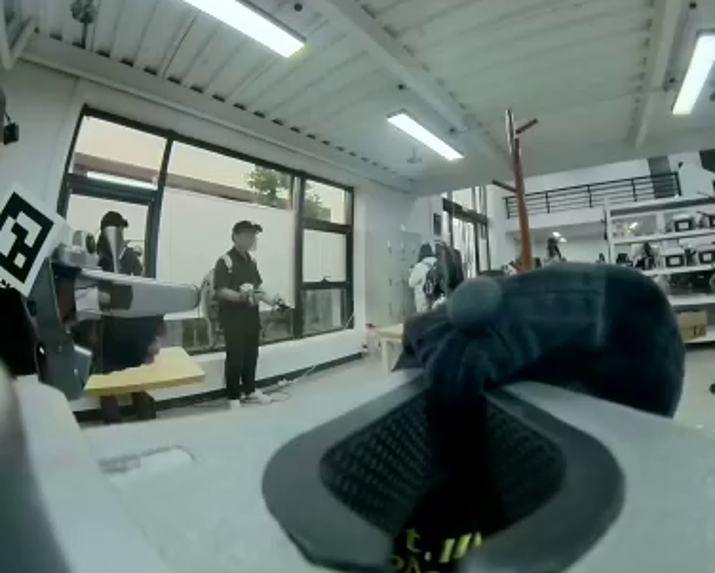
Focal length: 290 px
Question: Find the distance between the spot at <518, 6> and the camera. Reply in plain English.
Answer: It's about 109cm away.

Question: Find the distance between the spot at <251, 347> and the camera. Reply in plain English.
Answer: It's about 288cm away.

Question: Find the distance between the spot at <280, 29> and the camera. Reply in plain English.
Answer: It's about 129cm away.

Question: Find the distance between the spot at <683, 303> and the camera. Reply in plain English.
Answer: It's about 188cm away.

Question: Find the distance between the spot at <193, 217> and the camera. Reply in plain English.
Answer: It's about 298cm away.

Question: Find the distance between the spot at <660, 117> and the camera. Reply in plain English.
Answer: It's about 167cm away.

